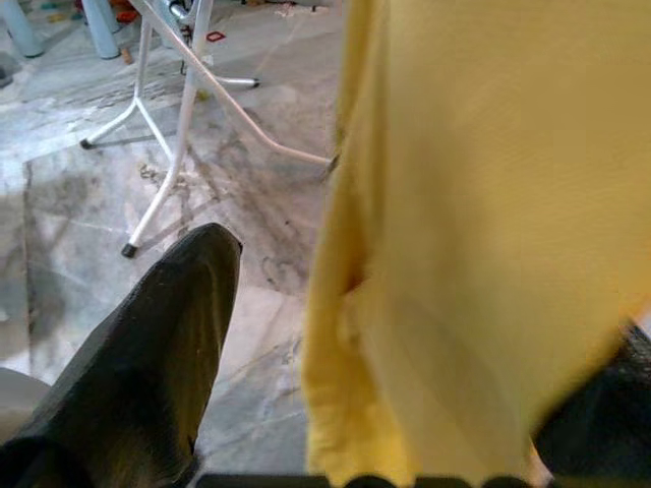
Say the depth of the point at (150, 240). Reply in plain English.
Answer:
The camera is 0.997 meters from the point at (150, 240).
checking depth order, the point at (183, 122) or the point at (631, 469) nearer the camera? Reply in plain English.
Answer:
It looks like the point at (631, 469) is nearer.
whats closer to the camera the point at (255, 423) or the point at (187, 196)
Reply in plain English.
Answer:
The nearer one is the point at (255, 423).
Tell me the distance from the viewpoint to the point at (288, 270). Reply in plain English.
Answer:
I'd estimate 0.932 meters.
